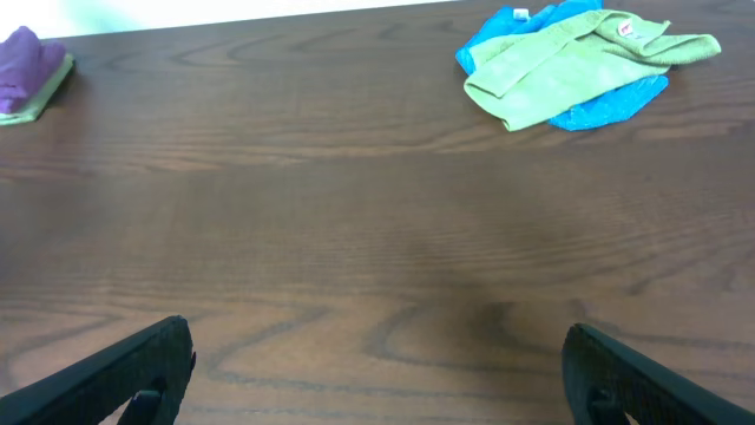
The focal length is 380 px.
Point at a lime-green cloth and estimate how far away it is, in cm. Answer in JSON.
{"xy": [555, 66], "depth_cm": 46.5}
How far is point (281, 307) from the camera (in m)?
0.34
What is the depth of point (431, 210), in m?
0.39
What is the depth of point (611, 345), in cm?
7.9
